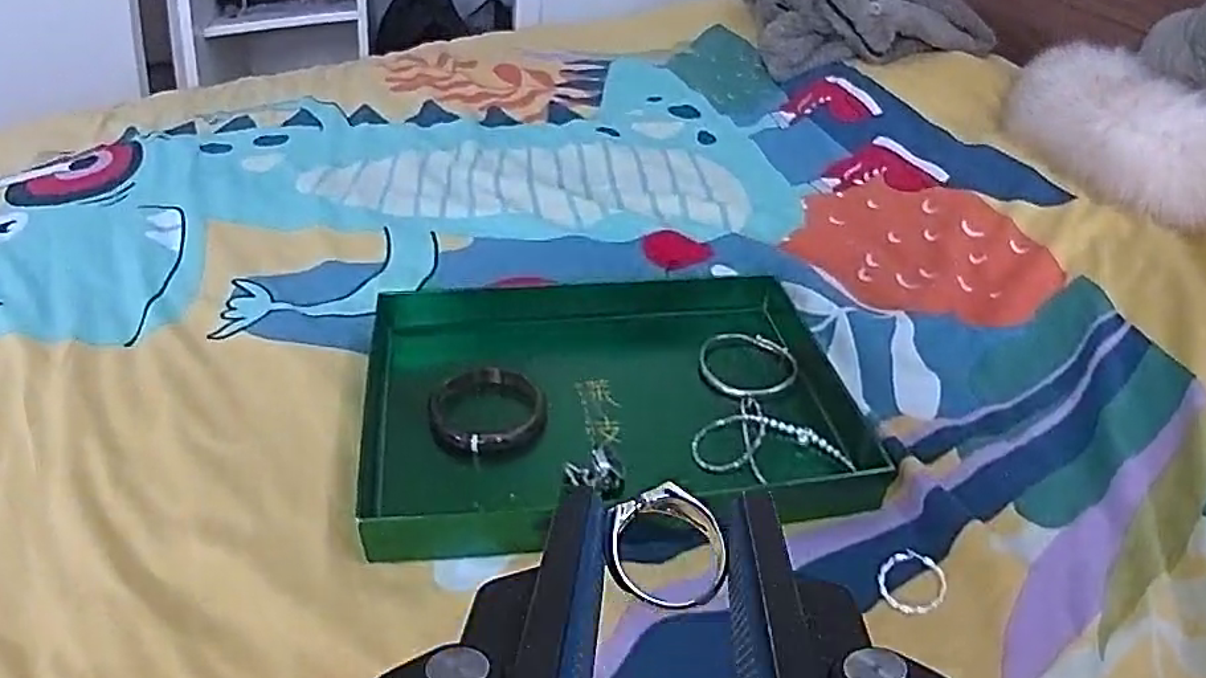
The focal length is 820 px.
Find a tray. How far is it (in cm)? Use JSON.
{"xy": [613, 354], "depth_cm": 58.0}
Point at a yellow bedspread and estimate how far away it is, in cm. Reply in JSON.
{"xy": [1, 480], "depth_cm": 39.7}
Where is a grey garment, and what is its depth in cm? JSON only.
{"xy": [826, 1], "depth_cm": 97.3}
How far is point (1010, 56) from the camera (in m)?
1.198
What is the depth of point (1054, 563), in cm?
41.7
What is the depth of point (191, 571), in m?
0.378
